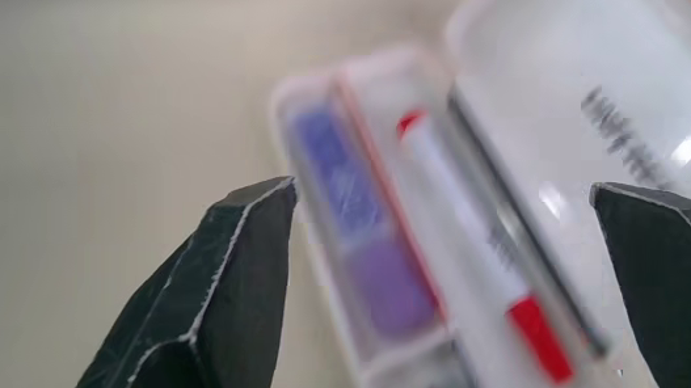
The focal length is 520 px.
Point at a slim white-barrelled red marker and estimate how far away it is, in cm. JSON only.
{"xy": [420, 138], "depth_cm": 25.0}
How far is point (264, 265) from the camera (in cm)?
8.0
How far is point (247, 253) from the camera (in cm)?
7.3
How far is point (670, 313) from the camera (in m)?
0.077
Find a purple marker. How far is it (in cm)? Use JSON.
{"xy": [388, 279], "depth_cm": 21.0}
